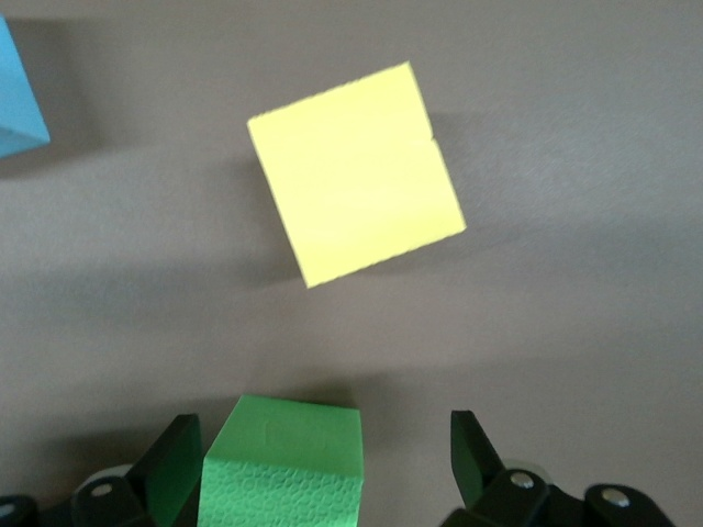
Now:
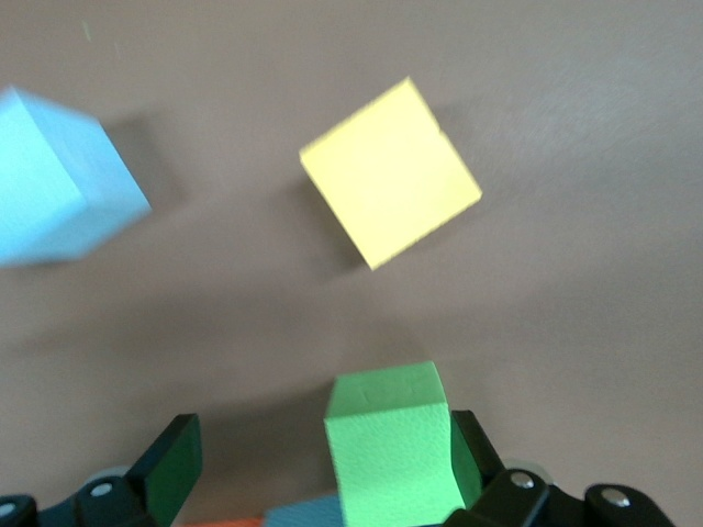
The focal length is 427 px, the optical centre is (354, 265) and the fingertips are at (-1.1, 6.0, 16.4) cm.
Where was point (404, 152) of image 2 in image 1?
[382, 151]
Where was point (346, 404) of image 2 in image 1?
[240, 441]
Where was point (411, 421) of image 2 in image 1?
[312, 488]
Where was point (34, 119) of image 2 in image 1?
out of view
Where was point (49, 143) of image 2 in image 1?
out of view
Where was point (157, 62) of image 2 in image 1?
out of view
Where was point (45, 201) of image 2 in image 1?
out of view
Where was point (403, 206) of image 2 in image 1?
[365, 219]
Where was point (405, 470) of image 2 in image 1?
out of view
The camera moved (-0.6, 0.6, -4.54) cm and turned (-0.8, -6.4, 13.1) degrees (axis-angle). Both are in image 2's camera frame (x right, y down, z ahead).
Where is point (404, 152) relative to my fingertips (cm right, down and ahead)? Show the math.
In image 1: (382, 151)
Lens distortion: small
Corrected for the turn = (382, 151) rotated by (0.8, 6.4, -13.1) degrees = (402, 135)
Shift in y = 135 - 152 = -17 px
Pixels from centre = 135 - 265 = -130 px
Depth = (focal length * move down - pixels from centre * move ahead) / shift = (427 * 0.6 - (-130) * (-4.54)) / (-17) = (256.2 - 590.2) / (-17) = -334 / (-17) = 19.6 cm
Right of the camera = (x - centre x) * depth / focal length = (404 - 354) * 19.6 / 427 = 2.3 cm
Down from the camera = (y - centre y) * depth / focal length = (152 - 265) * 19.6 / 427 = -5.2 cm
Offset = (right, down, depth) - fingertips = (2.3, -5.2, 19.6) - (-1.1, 6.0, 16.4) = (3.4, -11.2, 3.2) cm
Would the fingertips close on that exact spot? no
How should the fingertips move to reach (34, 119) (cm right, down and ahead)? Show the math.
In image 1: out of view, so can't triangulate
Estimated depth ~ 19.7 cm
Right of the camera ~ -14.9 cm
Down from the camera ~ -6.8 cm
Offset = (right, down, depth) - fingertips = (-14.9, -6.8, 19.7) - (-1.1, 6.0, 16.4) = (-13.8, -12.8, 3.3) cm
Would the fingertips close on that exact spot? no
